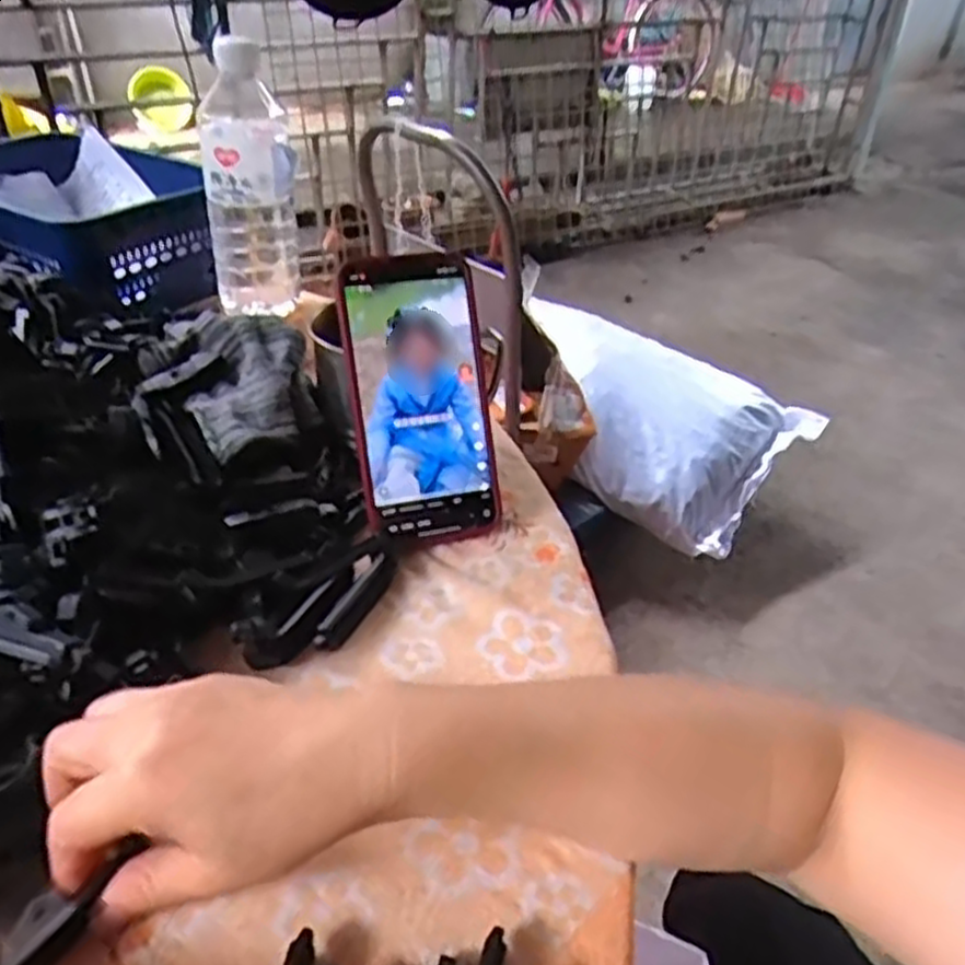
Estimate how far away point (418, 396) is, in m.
0.476
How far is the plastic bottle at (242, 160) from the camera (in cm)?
66.0
